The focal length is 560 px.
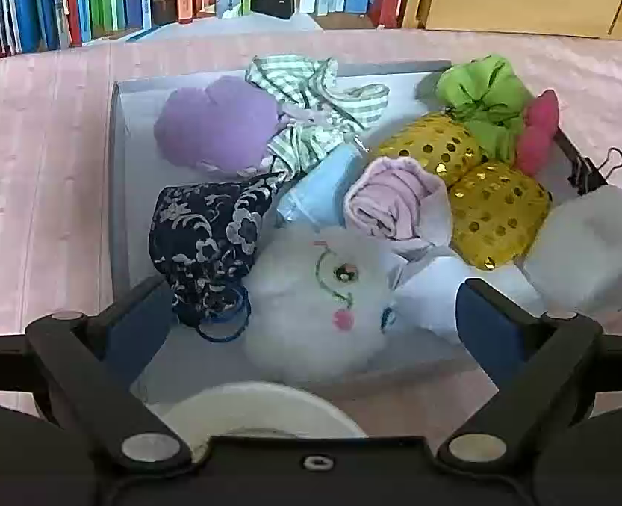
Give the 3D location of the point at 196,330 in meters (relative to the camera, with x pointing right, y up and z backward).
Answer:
(-0.055, -0.039, -0.268)

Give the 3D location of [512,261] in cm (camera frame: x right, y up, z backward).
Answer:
(11.8, -0.8, -31.5)

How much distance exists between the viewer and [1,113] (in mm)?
359

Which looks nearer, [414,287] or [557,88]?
[414,287]

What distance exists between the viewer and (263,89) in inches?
13.99

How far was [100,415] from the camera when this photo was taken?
0.07 metres

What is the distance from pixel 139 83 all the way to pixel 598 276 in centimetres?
30.9

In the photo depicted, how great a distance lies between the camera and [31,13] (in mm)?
396

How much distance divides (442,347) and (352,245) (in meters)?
0.07

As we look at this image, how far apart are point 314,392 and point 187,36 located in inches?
13.53

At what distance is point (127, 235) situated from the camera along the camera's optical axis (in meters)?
0.31

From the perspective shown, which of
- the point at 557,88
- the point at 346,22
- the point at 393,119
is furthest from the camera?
the point at 346,22

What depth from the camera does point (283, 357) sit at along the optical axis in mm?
241

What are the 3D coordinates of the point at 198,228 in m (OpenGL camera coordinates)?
(-0.054, 0.011, -0.267)

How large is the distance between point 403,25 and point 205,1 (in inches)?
7.42

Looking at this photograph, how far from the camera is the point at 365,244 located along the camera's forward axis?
10.86 inches

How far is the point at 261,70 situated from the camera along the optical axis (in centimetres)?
34.4

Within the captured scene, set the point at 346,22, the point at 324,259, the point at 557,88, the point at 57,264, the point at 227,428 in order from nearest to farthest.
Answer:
the point at 227,428 < the point at 324,259 < the point at 57,264 < the point at 557,88 < the point at 346,22

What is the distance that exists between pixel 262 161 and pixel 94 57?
200 millimetres

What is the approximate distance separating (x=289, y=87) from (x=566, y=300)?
0.21 metres

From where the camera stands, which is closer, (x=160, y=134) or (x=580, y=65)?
(x=160, y=134)

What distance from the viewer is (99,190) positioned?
329 mm

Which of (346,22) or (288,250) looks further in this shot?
(346,22)
